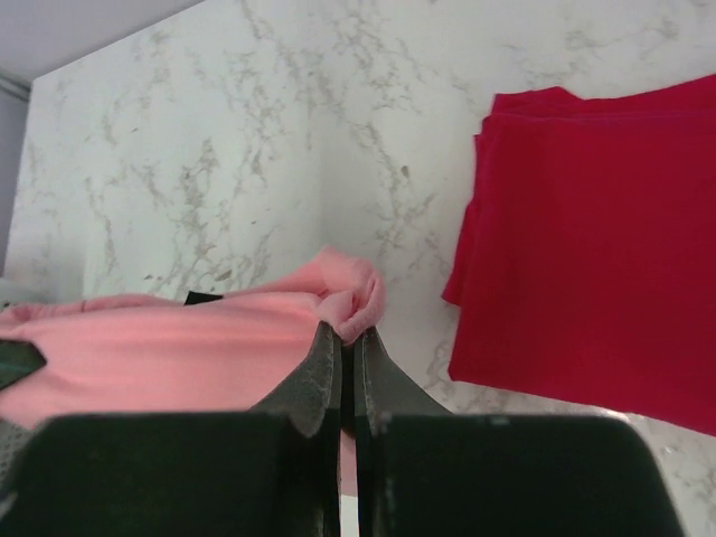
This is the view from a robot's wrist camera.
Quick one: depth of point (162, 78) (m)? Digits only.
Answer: 0.624
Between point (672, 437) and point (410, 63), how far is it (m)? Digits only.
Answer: 0.400
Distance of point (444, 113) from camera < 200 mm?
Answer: No.
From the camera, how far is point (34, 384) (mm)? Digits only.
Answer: 197
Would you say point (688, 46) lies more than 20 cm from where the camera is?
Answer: Yes.
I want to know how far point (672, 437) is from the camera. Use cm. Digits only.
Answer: 30.5
